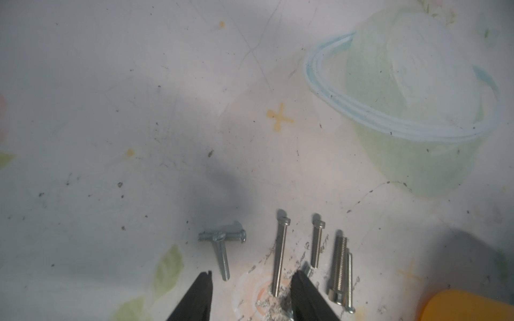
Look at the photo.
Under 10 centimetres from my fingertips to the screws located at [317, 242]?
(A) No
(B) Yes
B
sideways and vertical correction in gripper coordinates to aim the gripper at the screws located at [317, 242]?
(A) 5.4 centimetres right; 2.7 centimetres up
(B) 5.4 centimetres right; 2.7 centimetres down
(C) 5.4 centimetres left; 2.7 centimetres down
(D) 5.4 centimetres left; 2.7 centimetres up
B
